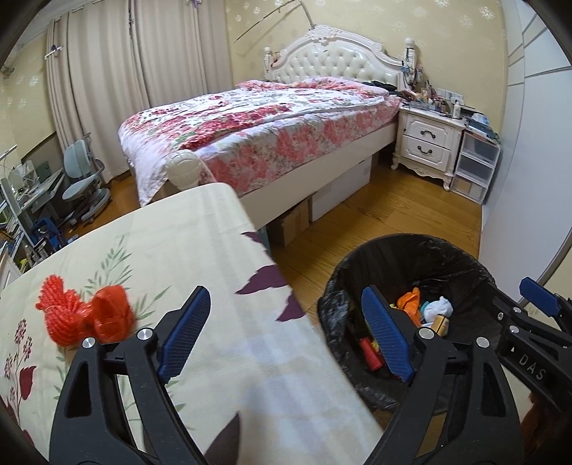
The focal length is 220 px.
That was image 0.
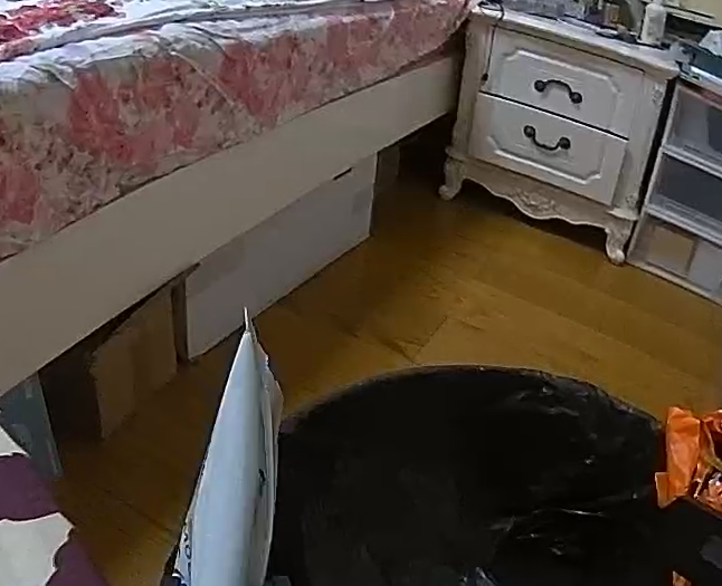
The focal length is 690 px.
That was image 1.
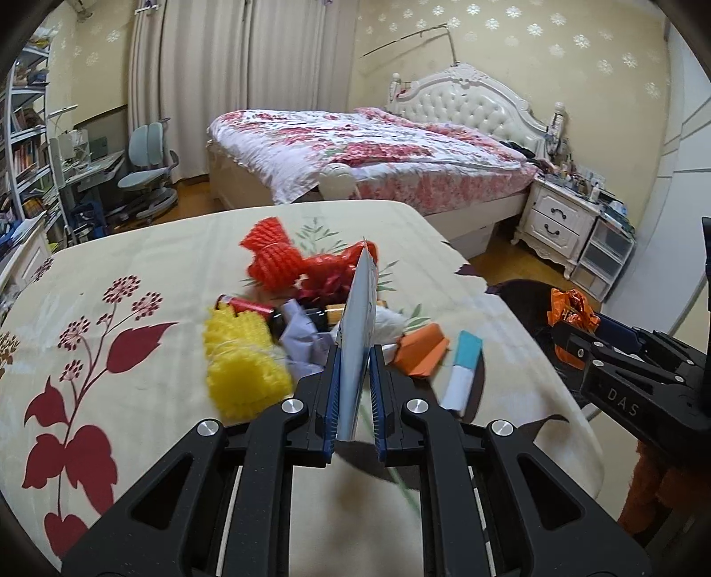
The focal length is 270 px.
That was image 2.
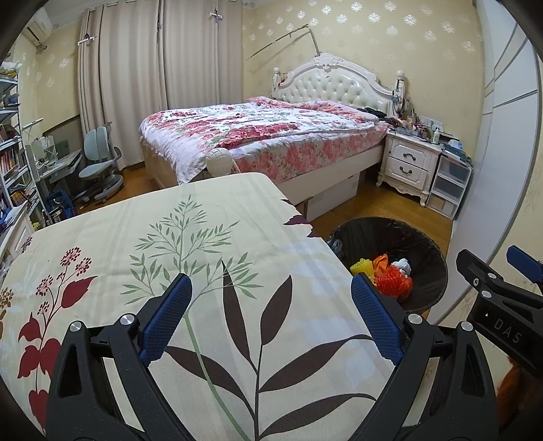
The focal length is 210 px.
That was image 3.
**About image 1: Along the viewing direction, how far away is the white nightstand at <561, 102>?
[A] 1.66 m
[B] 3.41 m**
[A] 1.66 m

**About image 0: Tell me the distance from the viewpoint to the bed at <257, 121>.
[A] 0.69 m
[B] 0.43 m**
[A] 0.69 m

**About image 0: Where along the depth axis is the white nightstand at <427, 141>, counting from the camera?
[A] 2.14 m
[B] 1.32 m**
[B] 1.32 m

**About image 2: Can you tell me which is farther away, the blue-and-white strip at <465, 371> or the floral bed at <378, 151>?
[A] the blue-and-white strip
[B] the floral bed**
[B] the floral bed

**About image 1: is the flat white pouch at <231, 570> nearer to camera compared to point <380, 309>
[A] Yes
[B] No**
[A] Yes

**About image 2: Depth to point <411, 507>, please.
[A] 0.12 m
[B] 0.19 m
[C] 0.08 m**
[A] 0.12 m

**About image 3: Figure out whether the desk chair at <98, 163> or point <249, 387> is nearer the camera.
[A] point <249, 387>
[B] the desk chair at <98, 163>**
[A] point <249, 387>

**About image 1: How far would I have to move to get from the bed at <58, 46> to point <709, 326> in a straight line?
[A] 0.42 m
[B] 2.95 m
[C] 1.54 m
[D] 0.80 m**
[C] 1.54 m

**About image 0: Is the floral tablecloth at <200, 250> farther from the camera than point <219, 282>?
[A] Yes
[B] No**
[A] Yes

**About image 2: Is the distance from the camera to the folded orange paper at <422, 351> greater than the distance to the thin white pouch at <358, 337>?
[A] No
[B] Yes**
[B] Yes

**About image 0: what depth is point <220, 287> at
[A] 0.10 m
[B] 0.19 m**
[B] 0.19 m

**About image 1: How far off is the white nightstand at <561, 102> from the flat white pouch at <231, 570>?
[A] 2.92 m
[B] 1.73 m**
[B] 1.73 m

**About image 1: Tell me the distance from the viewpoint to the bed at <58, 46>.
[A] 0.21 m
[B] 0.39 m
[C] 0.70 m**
[C] 0.70 m

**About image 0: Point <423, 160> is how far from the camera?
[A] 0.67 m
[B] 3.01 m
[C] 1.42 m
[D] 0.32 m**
[C] 1.42 m

